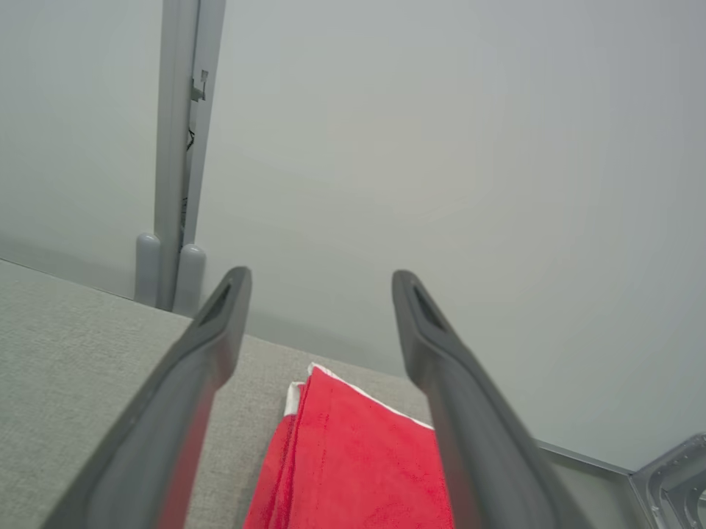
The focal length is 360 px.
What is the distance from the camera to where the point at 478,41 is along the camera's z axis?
14.44 inches

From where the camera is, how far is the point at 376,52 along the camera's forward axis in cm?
37.3

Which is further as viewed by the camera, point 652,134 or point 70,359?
point 652,134

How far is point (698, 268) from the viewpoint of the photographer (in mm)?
522

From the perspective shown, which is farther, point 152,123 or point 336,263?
point 336,263

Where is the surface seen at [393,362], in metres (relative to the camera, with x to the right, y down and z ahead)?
(0.073, 0.178, 0.661)

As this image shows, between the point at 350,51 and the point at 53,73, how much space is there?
1.125 feet

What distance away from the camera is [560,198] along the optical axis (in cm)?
46.6

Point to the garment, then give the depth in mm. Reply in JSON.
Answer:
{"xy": [357, 455], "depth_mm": 259}

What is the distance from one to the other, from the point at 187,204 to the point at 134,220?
0.289 feet

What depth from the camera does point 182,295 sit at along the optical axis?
0.583m

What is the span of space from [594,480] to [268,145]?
0.833 metres

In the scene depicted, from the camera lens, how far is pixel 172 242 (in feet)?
1.703

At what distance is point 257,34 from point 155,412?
1.342 feet

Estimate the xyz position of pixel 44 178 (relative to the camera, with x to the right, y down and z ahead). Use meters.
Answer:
(-0.423, -0.119, 0.448)

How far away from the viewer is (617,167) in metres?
0.439

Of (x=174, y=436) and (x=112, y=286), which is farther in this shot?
(x=112, y=286)

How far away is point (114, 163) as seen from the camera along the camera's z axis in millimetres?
439
